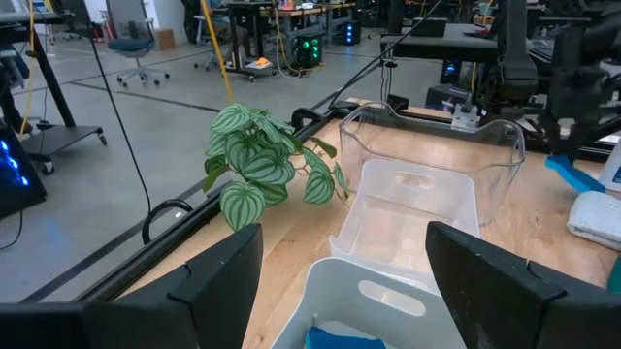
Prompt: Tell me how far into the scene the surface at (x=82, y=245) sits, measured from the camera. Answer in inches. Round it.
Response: 65 inches, roughly.

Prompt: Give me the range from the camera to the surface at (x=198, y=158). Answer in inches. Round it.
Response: The surface at (x=198, y=158) sits about 97 inches away.

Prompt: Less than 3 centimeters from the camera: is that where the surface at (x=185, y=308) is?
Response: No

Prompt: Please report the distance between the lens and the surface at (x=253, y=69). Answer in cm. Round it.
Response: The camera is 444 centimeters from the surface at (x=253, y=69).

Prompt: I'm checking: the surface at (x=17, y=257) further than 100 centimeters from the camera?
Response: Yes

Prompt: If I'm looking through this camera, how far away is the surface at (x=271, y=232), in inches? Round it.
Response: It's about 17 inches away.

